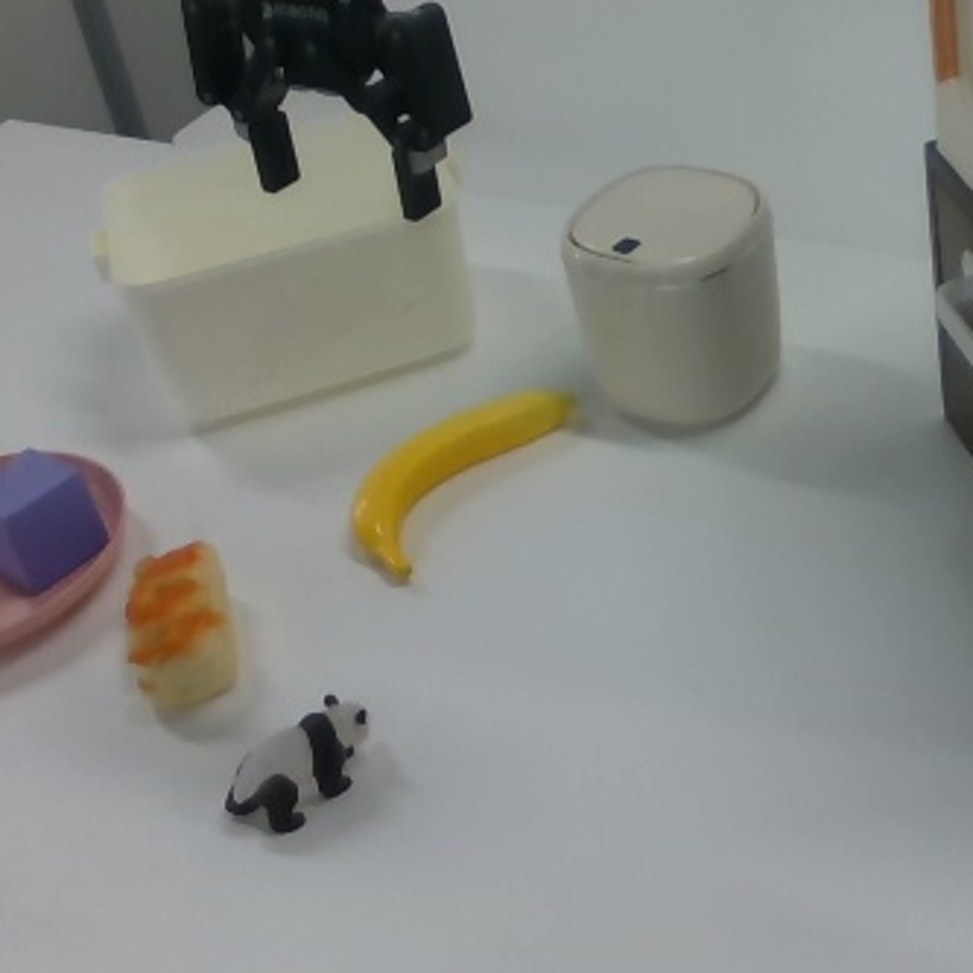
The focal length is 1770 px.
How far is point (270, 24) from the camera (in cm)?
82.7
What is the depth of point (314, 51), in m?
0.809
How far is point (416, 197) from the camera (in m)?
0.838
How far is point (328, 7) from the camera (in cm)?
80.3
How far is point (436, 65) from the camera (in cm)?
80.2
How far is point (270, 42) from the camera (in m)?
0.821
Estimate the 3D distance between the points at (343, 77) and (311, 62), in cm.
1.7
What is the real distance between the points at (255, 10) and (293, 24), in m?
0.023
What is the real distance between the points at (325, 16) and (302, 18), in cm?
1.5
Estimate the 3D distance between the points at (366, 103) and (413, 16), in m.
0.049
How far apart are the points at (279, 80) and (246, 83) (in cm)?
1.6
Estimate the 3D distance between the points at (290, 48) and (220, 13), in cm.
5.0
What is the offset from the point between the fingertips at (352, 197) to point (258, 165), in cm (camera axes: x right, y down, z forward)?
-4.8, -1.6, 0.7
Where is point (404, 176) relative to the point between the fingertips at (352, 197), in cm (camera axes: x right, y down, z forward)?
3.3, -0.7, -4.4
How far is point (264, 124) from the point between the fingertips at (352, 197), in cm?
5.6
